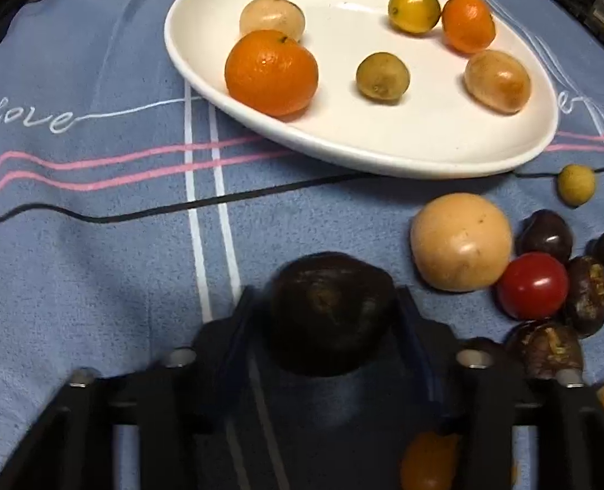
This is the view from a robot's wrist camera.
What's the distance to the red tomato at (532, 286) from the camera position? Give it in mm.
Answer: Roughly 116 millimeters.
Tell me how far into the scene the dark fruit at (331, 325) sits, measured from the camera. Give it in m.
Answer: Roughly 0.106 meters.
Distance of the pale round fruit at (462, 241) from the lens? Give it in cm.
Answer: Roughly 12.0 centimeters.
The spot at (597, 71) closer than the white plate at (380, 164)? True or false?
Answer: False.
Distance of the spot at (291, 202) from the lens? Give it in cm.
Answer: Roughly 15.0 centimeters.
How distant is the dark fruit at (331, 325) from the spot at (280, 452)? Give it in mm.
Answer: Roughly 52 millimeters.
